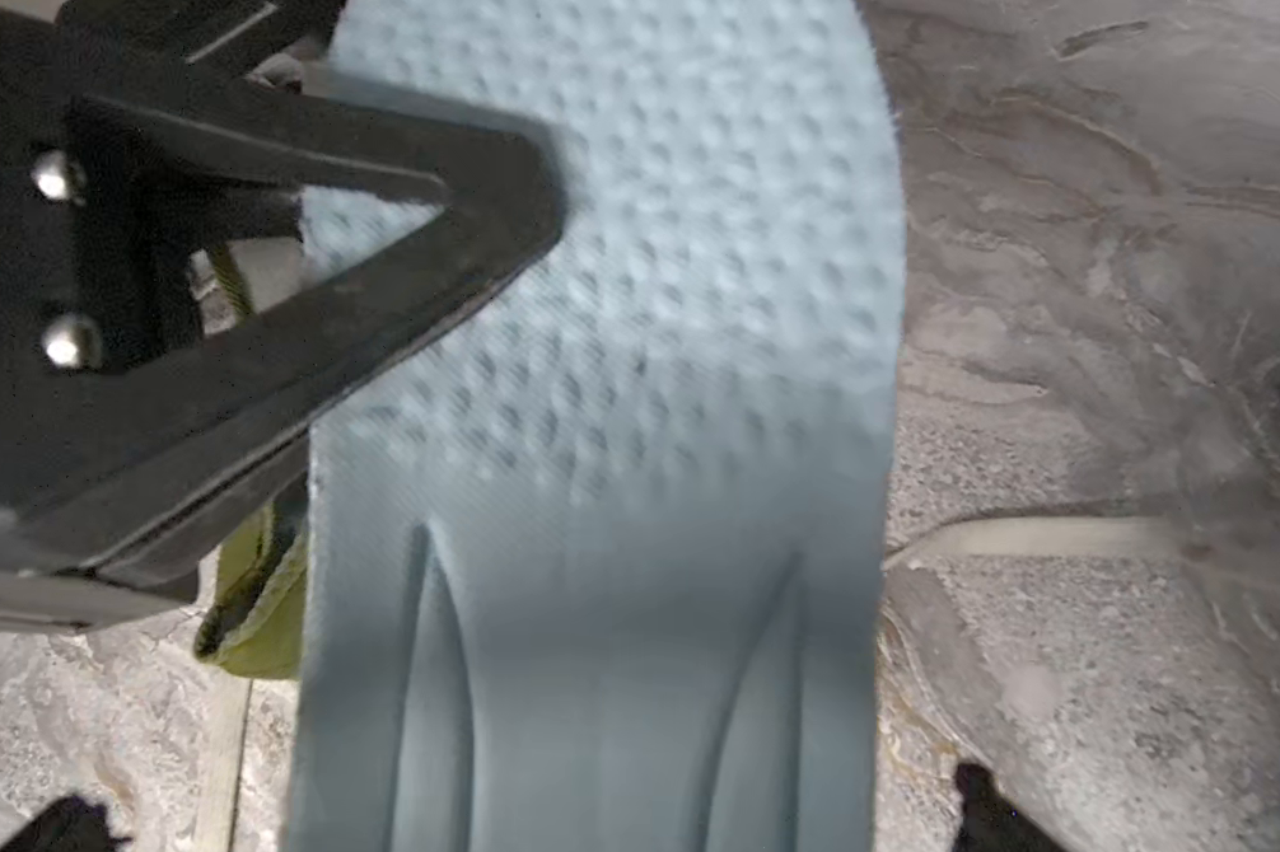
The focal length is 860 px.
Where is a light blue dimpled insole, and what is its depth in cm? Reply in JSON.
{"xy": [584, 688], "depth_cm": 10.9}
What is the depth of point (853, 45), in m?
0.115
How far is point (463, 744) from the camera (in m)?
0.110
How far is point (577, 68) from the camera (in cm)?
12.6
